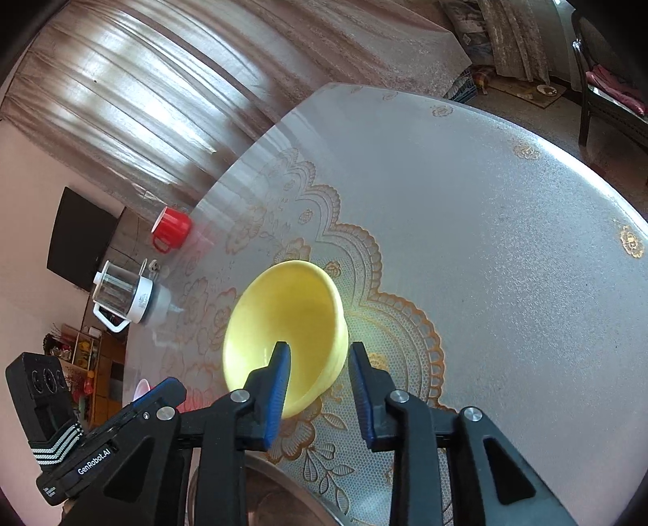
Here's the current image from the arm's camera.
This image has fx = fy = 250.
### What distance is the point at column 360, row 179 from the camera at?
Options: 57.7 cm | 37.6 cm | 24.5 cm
24.5 cm

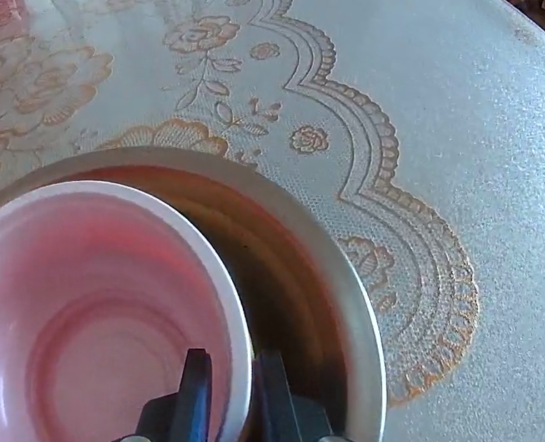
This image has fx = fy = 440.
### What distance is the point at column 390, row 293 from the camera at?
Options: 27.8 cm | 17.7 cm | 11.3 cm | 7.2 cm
17.7 cm

